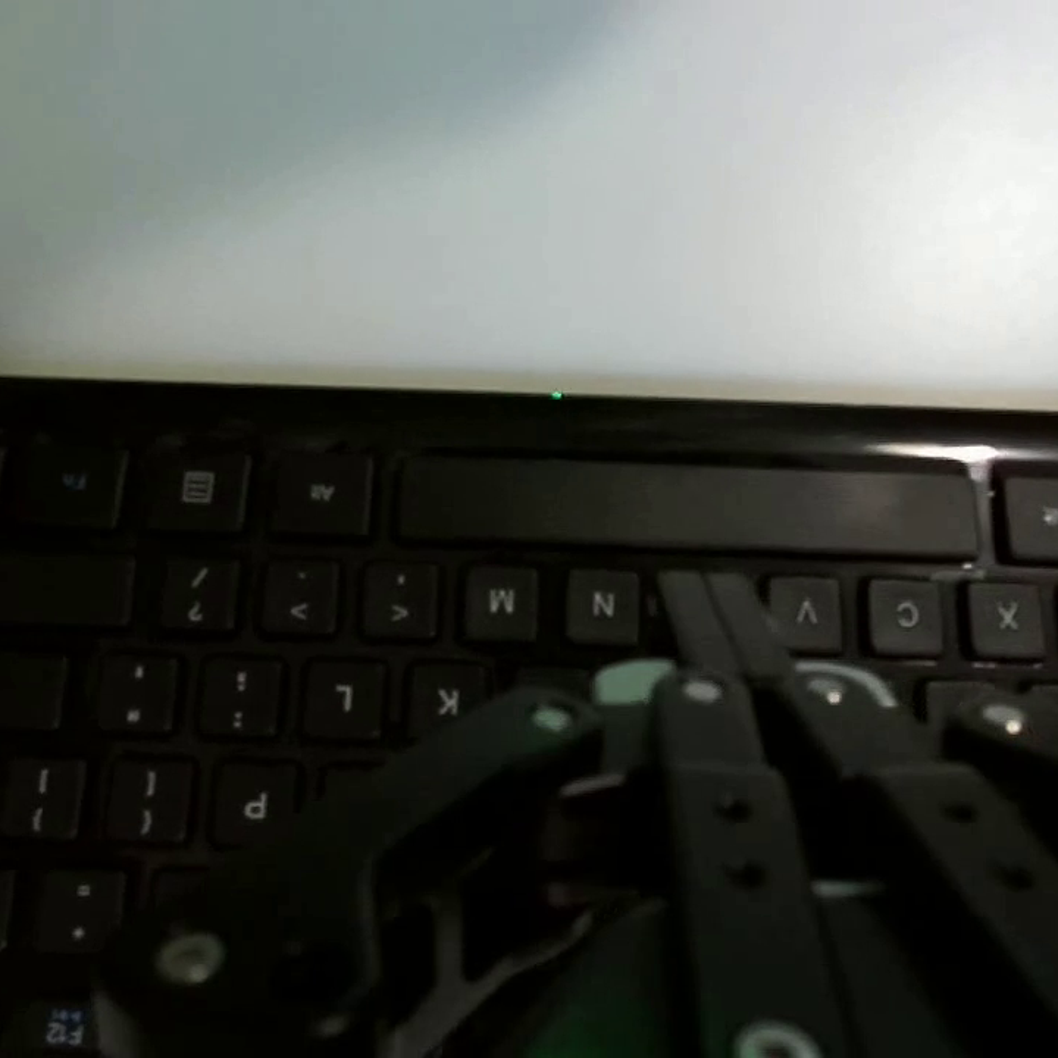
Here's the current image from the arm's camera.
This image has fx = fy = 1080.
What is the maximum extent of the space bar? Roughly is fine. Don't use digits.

eleven centimetres

